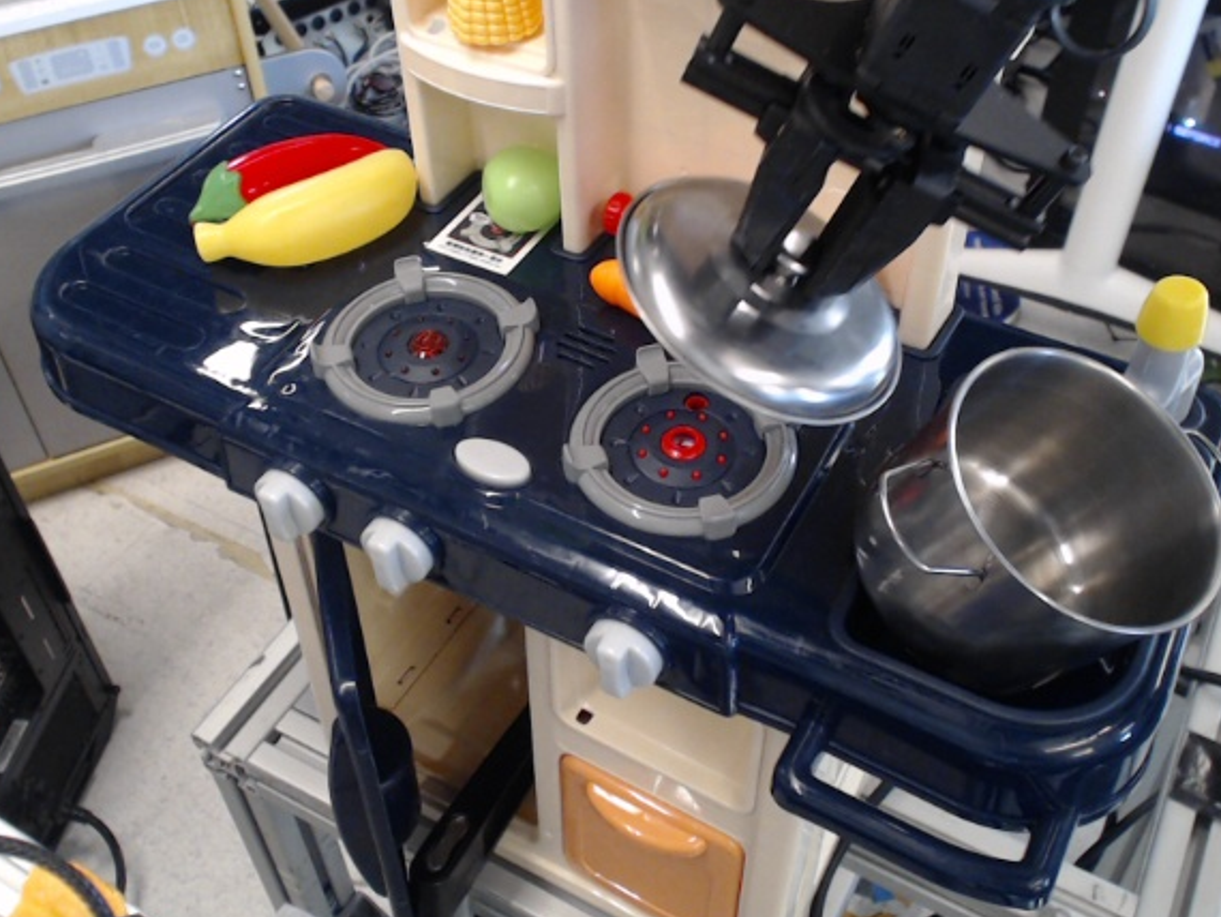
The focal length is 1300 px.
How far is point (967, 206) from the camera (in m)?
0.333
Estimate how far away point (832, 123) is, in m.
0.325
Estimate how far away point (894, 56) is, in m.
0.299
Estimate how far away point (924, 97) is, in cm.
30.5
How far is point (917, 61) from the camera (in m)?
0.298
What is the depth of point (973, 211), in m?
0.334
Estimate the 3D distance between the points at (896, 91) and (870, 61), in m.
0.010
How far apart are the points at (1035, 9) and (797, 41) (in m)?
0.057
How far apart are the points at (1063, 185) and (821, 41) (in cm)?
6.9
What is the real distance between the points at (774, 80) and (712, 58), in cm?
1.7
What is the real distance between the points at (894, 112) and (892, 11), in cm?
2.4
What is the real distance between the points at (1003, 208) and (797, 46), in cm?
6.9
